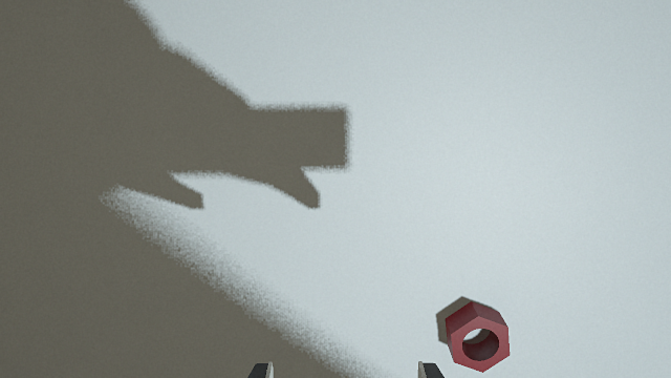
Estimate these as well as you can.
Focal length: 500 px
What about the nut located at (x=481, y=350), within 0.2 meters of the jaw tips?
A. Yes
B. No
A

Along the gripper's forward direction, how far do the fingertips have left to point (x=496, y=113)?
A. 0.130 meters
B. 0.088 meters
B

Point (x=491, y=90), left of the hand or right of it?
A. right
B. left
A

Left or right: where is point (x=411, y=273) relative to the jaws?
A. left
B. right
B

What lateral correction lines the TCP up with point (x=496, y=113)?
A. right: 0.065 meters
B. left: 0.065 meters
A

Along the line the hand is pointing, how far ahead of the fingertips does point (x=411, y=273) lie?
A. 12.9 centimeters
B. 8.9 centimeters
B

